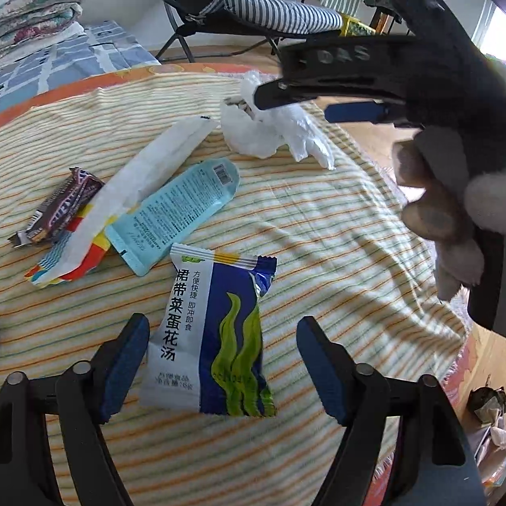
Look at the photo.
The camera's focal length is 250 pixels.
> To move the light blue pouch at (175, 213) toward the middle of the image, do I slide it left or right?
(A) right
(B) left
A
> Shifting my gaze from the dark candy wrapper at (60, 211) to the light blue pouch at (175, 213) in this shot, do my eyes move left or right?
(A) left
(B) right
B
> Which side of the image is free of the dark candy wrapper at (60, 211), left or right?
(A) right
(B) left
A
